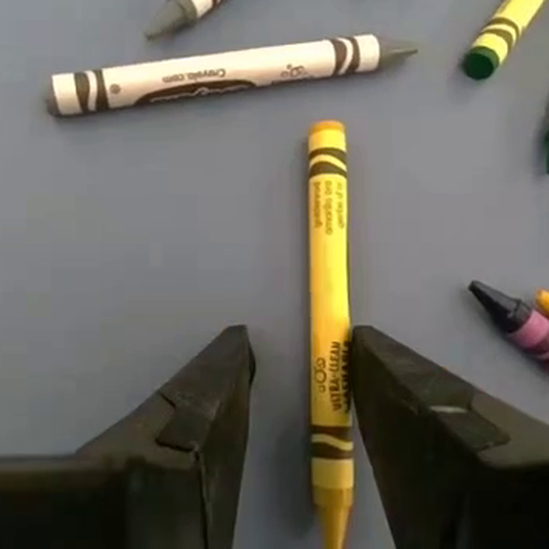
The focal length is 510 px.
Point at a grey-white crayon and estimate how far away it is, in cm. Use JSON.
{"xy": [92, 90], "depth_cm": 11.3}
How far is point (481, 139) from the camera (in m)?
0.127
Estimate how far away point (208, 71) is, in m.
0.116
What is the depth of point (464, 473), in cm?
6.2
